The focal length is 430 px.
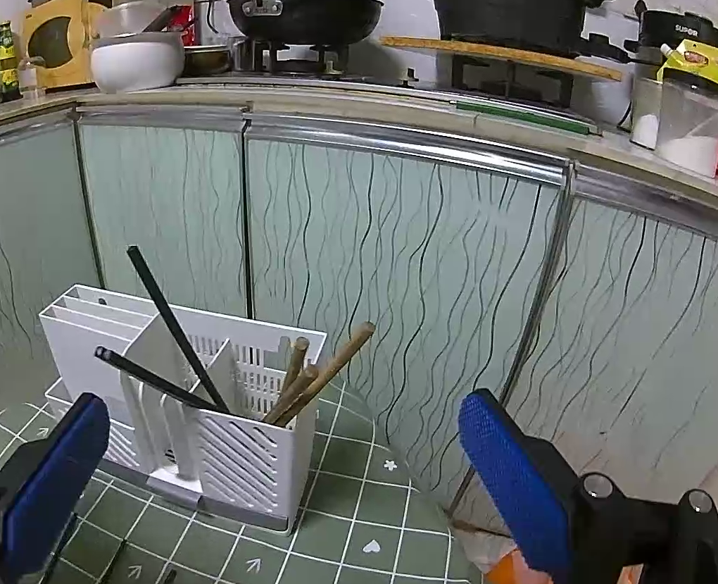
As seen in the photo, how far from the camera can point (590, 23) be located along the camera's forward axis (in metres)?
0.762

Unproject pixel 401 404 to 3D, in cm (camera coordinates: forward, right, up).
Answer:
(69.8, 7.4, -18.4)

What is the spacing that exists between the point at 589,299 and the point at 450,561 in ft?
1.111

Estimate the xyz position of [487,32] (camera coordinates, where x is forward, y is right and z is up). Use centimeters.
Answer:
(59.2, 22.7, 41.1)

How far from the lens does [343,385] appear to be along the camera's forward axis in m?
0.568

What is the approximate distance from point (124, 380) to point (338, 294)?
403 mm

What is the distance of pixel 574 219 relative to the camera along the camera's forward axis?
1.492 ft

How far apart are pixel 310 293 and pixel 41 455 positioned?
61.0cm

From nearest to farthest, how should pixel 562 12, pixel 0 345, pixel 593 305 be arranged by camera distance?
pixel 593 305 → pixel 562 12 → pixel 0 345

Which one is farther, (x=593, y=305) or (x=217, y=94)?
(x=217, y=94)

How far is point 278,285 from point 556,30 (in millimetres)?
636

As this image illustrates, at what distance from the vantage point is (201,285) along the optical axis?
0.770 meters

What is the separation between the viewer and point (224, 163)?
628mm

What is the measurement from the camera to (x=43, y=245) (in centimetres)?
73.9

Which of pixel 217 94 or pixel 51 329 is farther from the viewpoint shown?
pixel 217 94

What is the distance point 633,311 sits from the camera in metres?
0.466

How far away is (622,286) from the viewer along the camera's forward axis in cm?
46.1

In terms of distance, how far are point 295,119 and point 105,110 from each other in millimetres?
430

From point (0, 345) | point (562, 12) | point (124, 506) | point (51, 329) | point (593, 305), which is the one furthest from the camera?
point (0, 345)

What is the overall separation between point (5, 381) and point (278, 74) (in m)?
0.893

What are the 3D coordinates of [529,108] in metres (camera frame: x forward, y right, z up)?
(0.537, 0.249, 0.250)

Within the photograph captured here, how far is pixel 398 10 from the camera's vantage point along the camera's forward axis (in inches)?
36.44

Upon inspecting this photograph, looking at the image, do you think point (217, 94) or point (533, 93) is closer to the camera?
point (217, 94)
